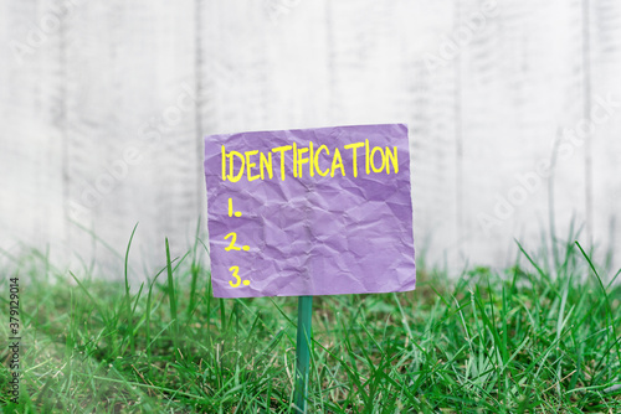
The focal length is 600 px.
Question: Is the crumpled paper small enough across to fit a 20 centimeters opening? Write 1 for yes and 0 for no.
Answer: 1

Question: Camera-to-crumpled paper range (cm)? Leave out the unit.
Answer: 41.5

